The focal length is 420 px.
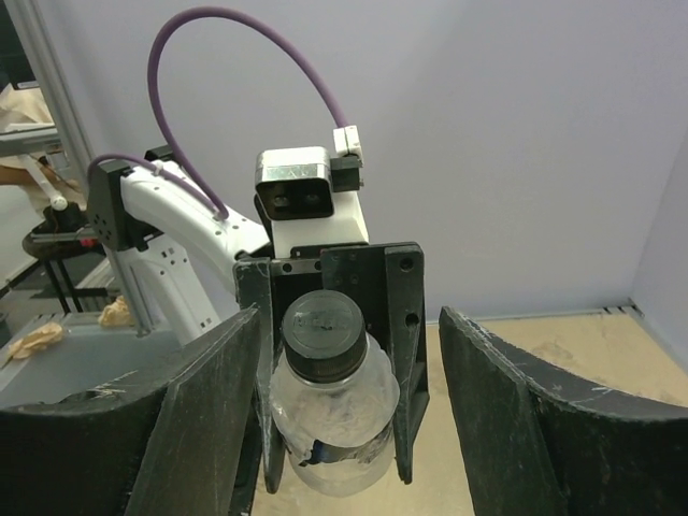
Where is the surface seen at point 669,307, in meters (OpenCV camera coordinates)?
(0.599, 0.082, 0.790)

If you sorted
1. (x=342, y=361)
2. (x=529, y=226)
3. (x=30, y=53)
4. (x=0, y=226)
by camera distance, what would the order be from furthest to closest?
(x=0, y=226)
(x=529, y=226)
(x=30, y=53)
(x=342, y=361)

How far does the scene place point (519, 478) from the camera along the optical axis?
72 millimetres

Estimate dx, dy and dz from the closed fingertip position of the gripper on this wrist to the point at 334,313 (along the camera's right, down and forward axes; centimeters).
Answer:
(-0.5, 0.0, 0.2)

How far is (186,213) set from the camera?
16.71 inches

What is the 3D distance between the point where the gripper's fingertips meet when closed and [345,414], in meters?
0.043

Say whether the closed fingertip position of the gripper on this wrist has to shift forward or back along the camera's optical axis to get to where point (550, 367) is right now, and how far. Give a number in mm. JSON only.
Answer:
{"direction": "back", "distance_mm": 60}

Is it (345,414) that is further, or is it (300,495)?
(300,495)

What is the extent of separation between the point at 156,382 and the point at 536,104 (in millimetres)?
770

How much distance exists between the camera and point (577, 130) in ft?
2.386

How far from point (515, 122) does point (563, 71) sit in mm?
103

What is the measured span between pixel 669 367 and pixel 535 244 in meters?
0.306

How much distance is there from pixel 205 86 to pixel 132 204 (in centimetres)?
31.5

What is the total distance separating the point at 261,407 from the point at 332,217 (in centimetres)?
11.8

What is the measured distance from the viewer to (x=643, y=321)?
0.834 m

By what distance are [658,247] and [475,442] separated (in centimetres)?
91.0

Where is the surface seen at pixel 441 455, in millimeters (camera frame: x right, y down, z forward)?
(128, 275, 607)

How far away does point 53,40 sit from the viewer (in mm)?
644

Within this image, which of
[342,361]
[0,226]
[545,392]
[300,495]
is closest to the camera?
[545,392]

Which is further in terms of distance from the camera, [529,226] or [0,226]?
[0,226]

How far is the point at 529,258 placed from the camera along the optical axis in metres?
0.855

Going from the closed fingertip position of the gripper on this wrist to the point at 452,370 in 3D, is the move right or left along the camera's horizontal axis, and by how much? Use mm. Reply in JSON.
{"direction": "right", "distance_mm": 30}

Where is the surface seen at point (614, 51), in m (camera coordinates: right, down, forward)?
(0.417, -0.340, 0.666)

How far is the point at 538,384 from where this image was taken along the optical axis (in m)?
0.078

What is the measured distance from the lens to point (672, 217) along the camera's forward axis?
2.530ft

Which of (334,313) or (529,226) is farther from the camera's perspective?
(529,226)

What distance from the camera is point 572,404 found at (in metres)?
0.063
